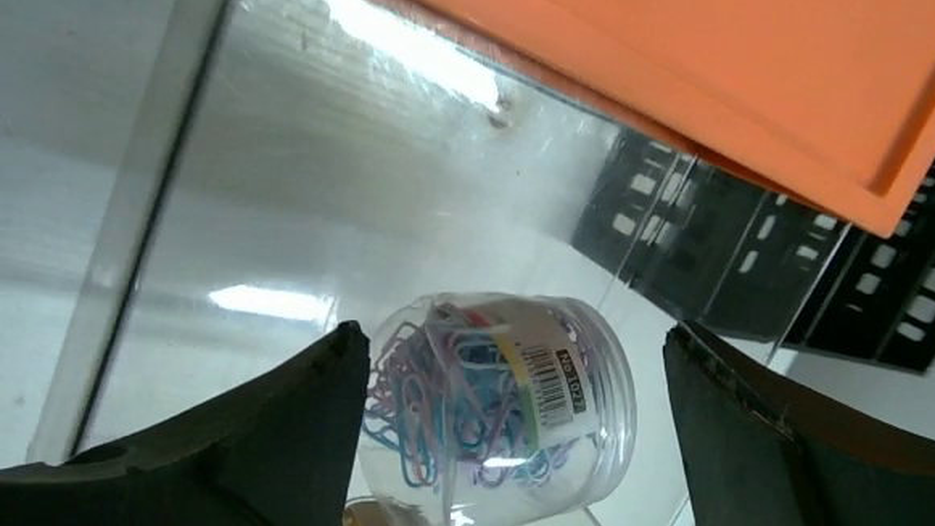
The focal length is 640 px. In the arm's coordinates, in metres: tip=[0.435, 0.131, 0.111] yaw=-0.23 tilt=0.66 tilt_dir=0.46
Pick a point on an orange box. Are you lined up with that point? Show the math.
Orange box: at (802, 5)
Going straight down, the gripper lands at: (352, 178)
Error right in the image ≈ 0.044 m
Error up in the image ≈ 0.073 m
Image right, in the arm's axes = (cos(yaw), sin(yaw)) = (cos(-0.23), sin(-0.23)) = (0.974, -0.228)
Image up, in the arm's axes = (-sin(yaw), cos(yaw)) = (0.228, 0.974)
Move = error right × image right + error up × image up = 0.044 × (0.974, -0.228) + 0.073 × (0.228, 0.974) = (0.059, 0.061) m
Target = tip + move = (0.435, 0.131) + (0.059, 0.061) = (0.494, 0.192) m
Length of the move = √(0.059² + 0.061²) = 0.085 m
Lined up (within 0.02 m)? 0.085 ≥ 0.02, so no
